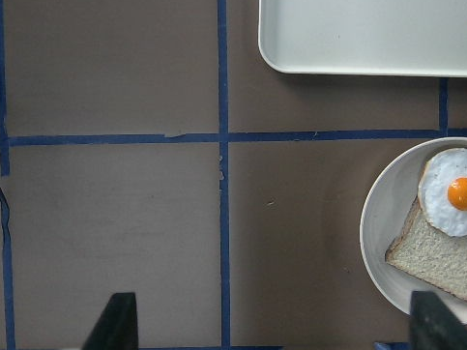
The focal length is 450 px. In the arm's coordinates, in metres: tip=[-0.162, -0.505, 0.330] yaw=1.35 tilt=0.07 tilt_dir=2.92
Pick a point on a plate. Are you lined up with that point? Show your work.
Plate: at (392, 194)
Going straight down, the gripper lands at: (246, 183)
Error right in the image ~ 0.159 m
Error up in the image ~ -0.014 m
Image right, in the arm's axes = (cos(yaw), sin(yaw)) = (cos(1.35), sin(1.35)) = (0.219, 0.976)
Image up, in the arm's axes = (-sin(yaw), cos(yaw)) = (-0.976, 0.219)
Move = error right * image right + error up * image up = 0.159 * (0.219, 0.976) + (-0.014) * (-0.976, 0.219) = (0.048, 0.152) m
Target = tip + move = (-0.162, -0.505) + (0.048, 0.152) = (-0.114, -0.353) m
Distance to move = sqrt(0.048**2 + 0.152**2) = 0.159 m
Lined up (within 0.02 m)? 0.159 >= 0.02, so no
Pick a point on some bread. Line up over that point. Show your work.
Bread: at (454, 264)
Going straight down, the gripper lands at: (246, 183)
Error right in the image ~ 0.222 m
Error up in the image ~ -0.088 m
Image right, in the arm's axes = (cos(yaw), sin(yaw)) = (cos(1.35), sin(1.35)) = (0.219, 0.976)
Image up, in the arm's axes = (-sin(yaw), cos(yaw)) = (-0.976, 0.219)
Move = error right * image right + error up * image up = 0.222 * (0.219, 0.976) + (-0.088) * (-0.976, 0.219) = (0.135, 0.197) m
Target = tip + move = (-0.162, -0.505) + (0.135, 0.197) = (-0.027, -0.308) m
Distance to move = sqrt(0.135**2 + 0.197**2) = 0.239 m
Lined up to begin with (within 0.02 m)? 0.239 >= 0.02, so no
